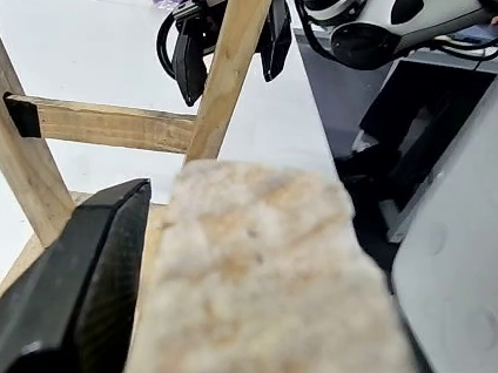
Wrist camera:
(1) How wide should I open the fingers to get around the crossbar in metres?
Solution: 0.02 meters
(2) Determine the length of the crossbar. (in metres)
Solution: 0.10 meters
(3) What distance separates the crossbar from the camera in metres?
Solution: 0.20 meters
